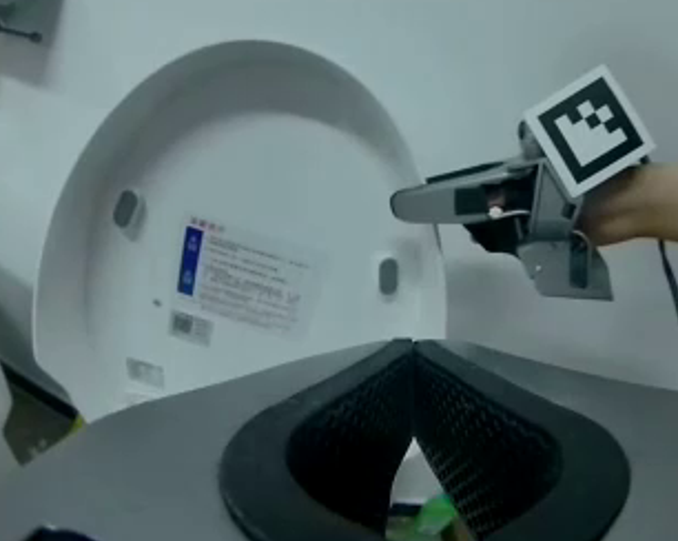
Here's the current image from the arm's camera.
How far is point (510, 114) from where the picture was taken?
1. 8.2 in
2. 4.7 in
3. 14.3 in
3

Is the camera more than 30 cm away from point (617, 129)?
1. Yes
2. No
2

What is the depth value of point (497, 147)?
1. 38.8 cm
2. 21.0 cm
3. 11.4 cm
1

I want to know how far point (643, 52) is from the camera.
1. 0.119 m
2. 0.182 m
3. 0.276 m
3

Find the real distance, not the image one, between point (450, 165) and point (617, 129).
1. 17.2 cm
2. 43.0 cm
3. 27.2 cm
3

